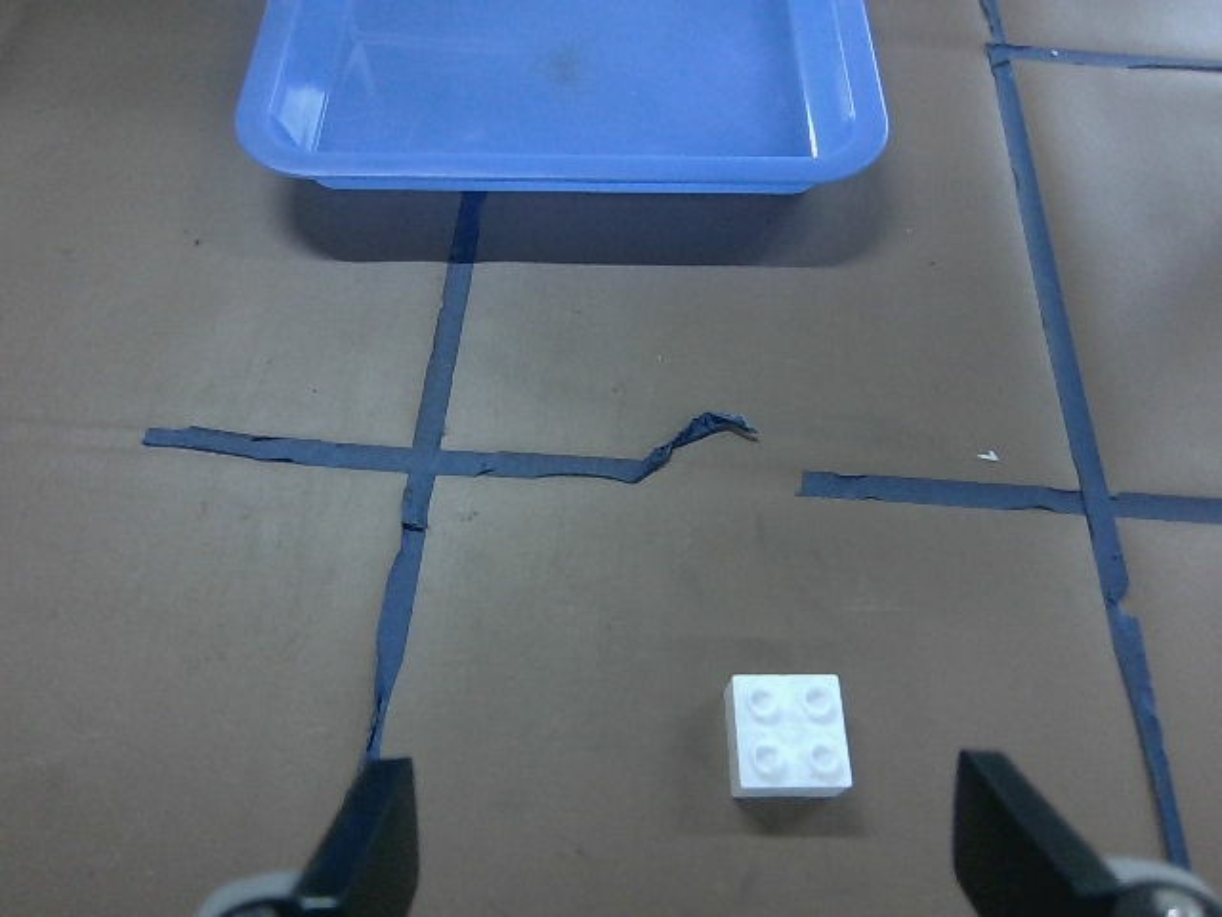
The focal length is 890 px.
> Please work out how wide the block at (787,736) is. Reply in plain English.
Side to side, the width of the block at (787,736) is about 3.3 cm.
